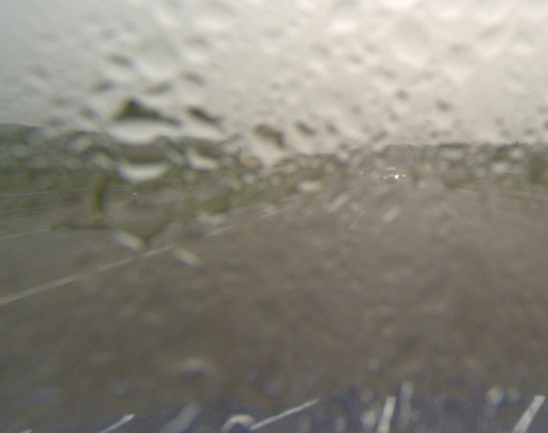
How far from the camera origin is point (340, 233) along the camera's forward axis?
40.7 feet

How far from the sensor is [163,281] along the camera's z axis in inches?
318

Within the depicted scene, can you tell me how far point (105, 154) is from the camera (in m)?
45.1

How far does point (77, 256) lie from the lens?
11513 millimetres

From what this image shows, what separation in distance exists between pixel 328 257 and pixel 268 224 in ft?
23.9

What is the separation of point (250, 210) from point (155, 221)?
6176 mm

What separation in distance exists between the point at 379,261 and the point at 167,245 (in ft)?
19.9

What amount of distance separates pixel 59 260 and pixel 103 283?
10.6 feet

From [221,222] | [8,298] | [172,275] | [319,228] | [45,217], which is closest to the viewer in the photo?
[8,298]

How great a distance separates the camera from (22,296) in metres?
7.90

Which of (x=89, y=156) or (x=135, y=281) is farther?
(x=89, y=156)

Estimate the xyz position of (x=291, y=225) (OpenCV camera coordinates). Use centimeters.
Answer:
(77, 30, 1516)

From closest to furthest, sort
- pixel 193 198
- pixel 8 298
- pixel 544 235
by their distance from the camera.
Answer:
pixel 8 298 < pixel 544 235 < pixel 193 198

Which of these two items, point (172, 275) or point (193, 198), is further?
point (193, 198)

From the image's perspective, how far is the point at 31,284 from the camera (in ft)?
28.4

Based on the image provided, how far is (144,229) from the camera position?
16476 mm

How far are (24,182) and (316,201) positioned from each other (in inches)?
752

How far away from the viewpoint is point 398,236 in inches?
432

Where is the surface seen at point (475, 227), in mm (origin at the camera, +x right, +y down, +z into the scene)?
(5754, 379, 11564)

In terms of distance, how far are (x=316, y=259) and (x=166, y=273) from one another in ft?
8.77

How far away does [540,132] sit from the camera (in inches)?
104

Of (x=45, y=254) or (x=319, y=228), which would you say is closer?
(x=45, y=254)

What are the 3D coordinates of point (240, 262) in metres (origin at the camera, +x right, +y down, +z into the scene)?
(-0.51, 0.88, 9.19)
